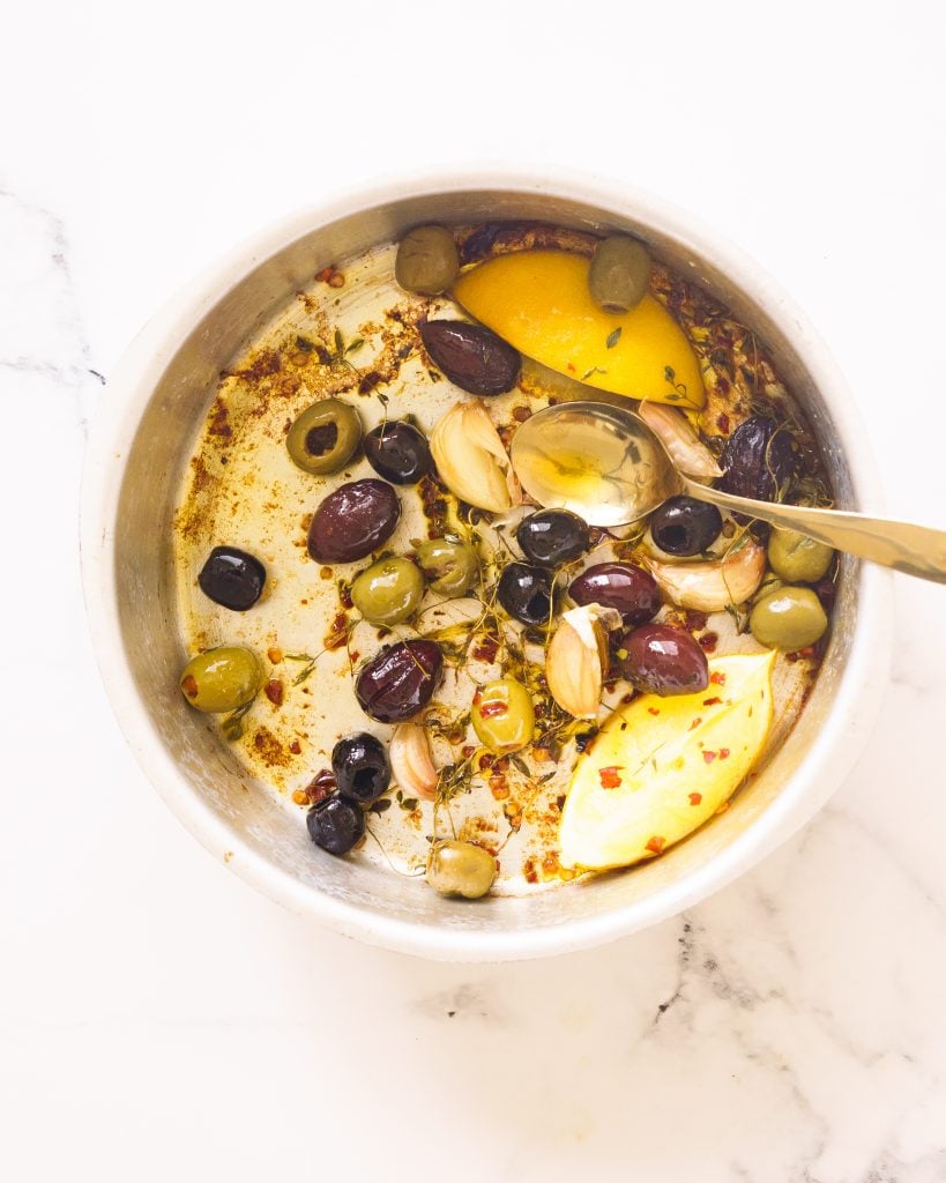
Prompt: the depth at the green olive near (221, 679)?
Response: 46.4 cm or so.

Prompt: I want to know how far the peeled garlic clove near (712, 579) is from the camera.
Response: 46.4 cm from the camera.

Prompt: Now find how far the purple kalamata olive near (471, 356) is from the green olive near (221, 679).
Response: roughly 11.8 cm

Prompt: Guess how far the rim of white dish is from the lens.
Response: Its depth is about 43.5 cm.

